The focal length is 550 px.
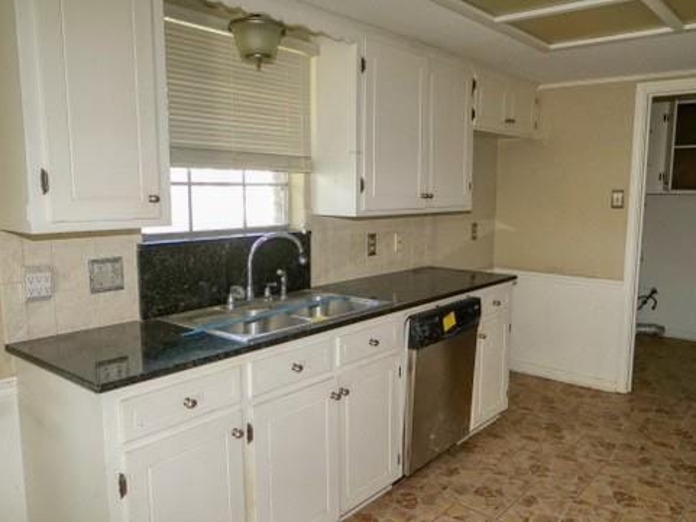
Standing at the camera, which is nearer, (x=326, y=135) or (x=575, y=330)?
(x=326, y=135)

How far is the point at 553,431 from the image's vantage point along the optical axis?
3437mm

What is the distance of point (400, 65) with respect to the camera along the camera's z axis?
2.96m

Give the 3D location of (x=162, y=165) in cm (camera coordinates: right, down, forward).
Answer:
(-67, -35, 203)

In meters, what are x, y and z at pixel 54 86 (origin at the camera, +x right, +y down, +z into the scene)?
(-0.90, -0.54, 1.73)

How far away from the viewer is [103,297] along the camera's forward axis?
87.1 inches

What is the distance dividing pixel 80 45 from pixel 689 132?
527 cm

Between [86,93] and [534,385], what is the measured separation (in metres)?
3.69

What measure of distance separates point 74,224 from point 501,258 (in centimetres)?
359

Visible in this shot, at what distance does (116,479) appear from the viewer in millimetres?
1654

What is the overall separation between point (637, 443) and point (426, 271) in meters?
1.66

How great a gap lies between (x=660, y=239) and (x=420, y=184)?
363 cm

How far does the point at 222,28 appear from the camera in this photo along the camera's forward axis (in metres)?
2.45

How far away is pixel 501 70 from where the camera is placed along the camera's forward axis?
375 cm

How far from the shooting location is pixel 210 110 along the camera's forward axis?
2.48m

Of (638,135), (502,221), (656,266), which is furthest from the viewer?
(656,266)

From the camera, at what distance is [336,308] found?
283 centimetres

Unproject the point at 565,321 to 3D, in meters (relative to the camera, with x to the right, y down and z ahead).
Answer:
(1.72, 0.48, 4.30)

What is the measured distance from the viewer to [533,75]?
12.9ft

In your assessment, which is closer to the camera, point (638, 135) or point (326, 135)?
point (326, 135)

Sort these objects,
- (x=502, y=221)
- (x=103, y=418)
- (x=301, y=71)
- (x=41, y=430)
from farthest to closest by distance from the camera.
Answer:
(x=502, y=221) > (x=301, y=71) > (x=41, y=430) > (x=103, y=418)

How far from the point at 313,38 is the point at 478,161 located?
1.97 meters

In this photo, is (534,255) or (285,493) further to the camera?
(534,255)
